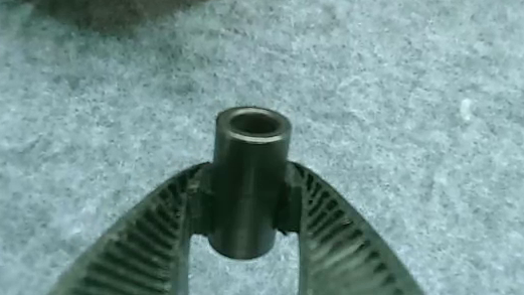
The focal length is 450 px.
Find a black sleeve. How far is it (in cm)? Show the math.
Location: (249, 184)
Edges: (234, 257), (257, 107)
Apparent size = sqrt((257 - 234)**2 + (257 - 107)**2) = 152 px
Real size ~ 3.9 cm
Depth = focal length * real size / apparent size = 450 * 3.9 / 152 = 11.5 cm
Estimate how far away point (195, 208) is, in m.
0.110
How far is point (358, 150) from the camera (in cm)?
17.6
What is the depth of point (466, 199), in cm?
17.4
